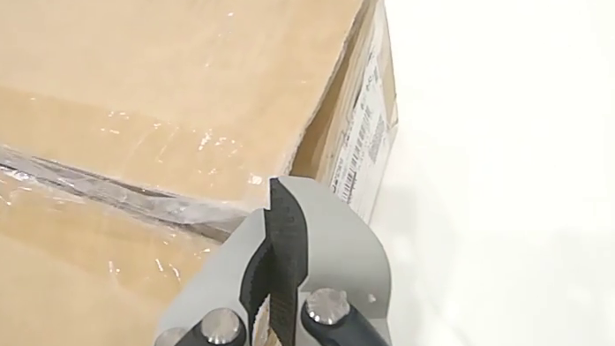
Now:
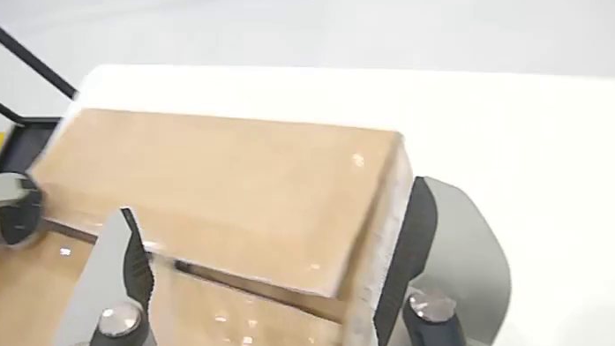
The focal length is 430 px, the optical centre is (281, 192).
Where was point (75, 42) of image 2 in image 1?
out of view
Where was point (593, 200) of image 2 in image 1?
[603, 86]
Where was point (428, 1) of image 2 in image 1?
out of view
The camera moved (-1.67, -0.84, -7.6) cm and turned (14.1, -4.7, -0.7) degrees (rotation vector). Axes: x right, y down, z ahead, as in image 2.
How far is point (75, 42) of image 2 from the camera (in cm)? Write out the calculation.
In image 1: out of view, so can't triangulate
Depth by eye ≈ 200.5 cm
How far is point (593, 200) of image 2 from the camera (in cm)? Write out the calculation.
In image 1: (603, 86)
Lens distortion: too large to triangulate
Depth by eye ≈ 34.8 cm
